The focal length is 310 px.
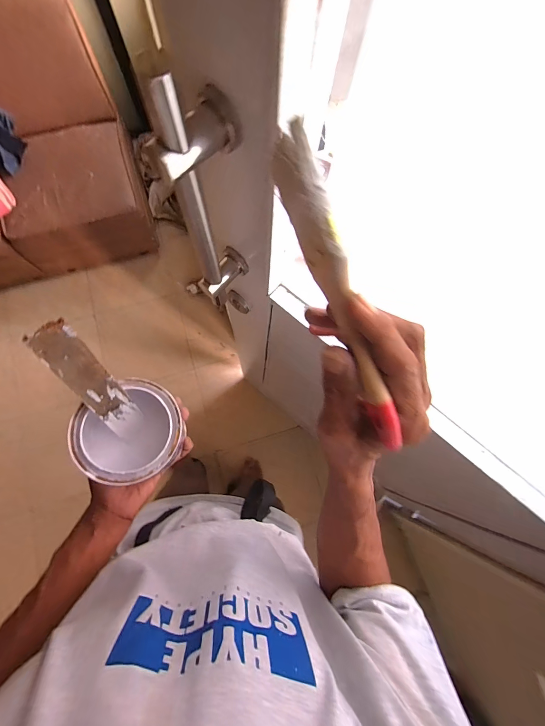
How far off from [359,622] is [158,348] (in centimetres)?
141.0

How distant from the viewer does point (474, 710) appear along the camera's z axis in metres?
1.17

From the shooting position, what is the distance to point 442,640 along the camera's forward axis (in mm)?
1244

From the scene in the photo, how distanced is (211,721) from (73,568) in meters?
0.27

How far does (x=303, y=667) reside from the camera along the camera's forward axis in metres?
0.23

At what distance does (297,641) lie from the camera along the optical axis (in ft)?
0.83

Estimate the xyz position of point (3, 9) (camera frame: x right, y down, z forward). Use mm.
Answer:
(-947, -1247, 1089)

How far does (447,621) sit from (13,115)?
2.64 meters

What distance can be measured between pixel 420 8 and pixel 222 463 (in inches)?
55.04

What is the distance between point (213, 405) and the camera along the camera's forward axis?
4.707ft

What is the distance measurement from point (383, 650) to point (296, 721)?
11.3cm

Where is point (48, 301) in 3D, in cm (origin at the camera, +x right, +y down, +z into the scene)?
(-110.9, -30.5, 153.0)

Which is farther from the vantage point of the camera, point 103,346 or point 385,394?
point 103,346

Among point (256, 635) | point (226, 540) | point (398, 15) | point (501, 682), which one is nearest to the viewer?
point (256, 635)

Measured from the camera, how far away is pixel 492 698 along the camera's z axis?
1.06m

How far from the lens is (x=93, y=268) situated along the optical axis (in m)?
1.53

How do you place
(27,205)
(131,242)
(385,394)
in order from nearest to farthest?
(385,394) < (27,205) < (131,242)

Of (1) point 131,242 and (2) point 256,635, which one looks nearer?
(2) point 256,635

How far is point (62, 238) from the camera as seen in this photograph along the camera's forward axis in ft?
4.32

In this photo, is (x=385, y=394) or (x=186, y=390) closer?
(x=385, y=394)

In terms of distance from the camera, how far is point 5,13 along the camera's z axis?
1.10 metres

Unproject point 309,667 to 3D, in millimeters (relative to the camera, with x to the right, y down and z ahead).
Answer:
(28, 229, 232)

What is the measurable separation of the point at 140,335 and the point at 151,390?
4.301ft
